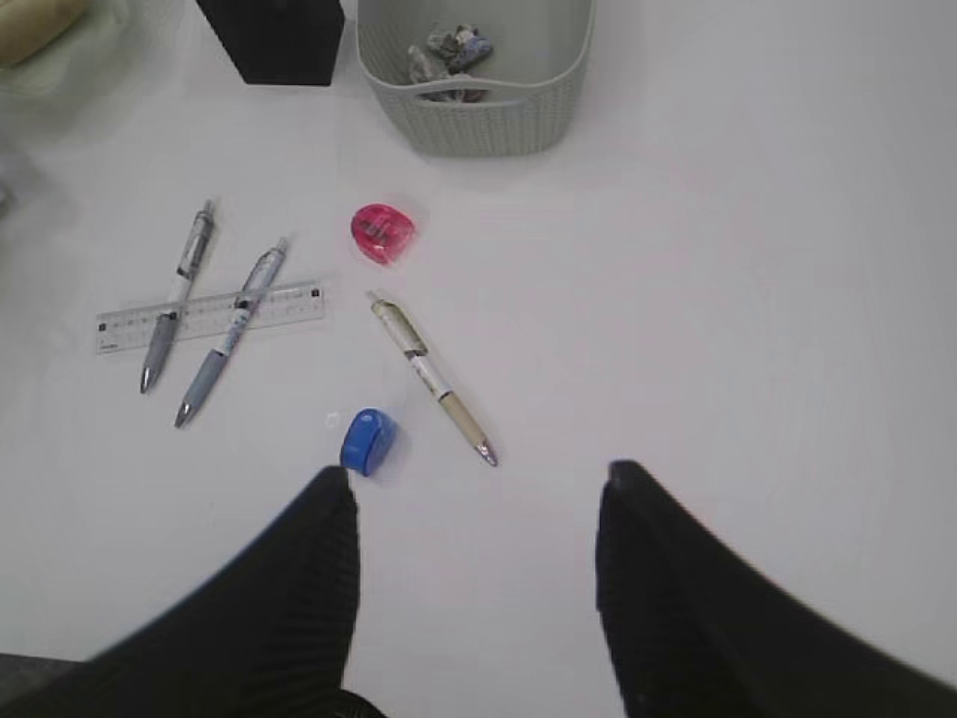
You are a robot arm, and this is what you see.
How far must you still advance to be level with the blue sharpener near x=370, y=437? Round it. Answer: Something like 0.27 meters.
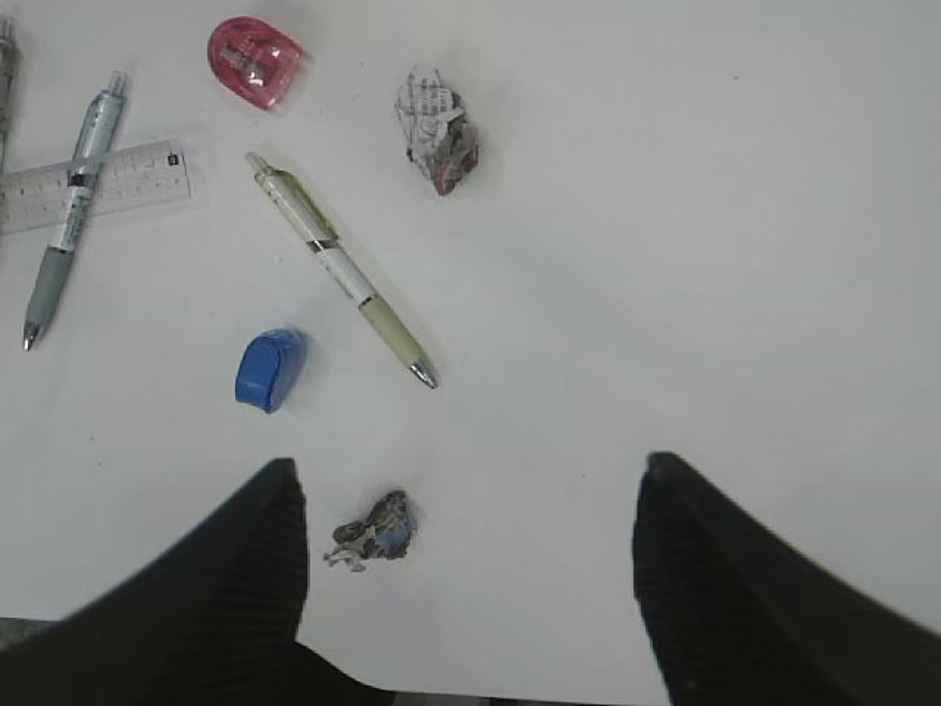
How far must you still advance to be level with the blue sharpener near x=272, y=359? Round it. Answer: Something like 0.20 meters.
